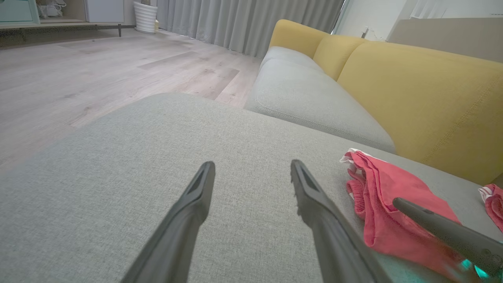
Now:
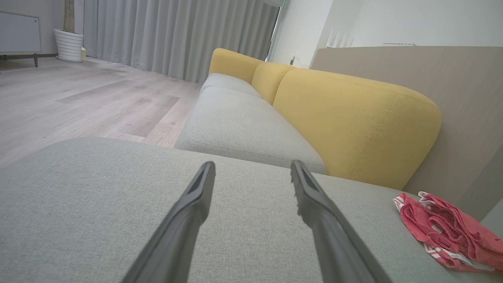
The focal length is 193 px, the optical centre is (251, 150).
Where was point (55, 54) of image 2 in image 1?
[134, 25]
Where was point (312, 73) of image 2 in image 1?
[390, 47]
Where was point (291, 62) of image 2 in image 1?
[363, 35]
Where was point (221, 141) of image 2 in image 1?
[288, 109]
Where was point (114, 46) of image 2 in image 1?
[182, 18]
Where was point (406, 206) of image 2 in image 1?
[495, 197]
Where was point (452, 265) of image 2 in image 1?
out of view
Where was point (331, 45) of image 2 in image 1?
[417, 15]
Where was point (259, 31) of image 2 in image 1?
[328, 0]
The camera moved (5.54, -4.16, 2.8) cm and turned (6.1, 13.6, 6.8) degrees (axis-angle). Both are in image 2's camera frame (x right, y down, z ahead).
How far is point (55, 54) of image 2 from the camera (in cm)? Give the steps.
Same point in image 1: (134, 25)
Lens distortion: too large to triangulate
Depth ≈ 246.3 cm
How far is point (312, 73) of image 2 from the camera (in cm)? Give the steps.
Same point in image 1: (390, 47)
Lens distortion: small
Without the rotation = (390, 47) rotated by (-6.1, -13.6, -6.8) degrees = (316, 72)
Shift in x = 316 - 312 = 4 px, too small to triangulate
Depth ≈ 120.9 cm
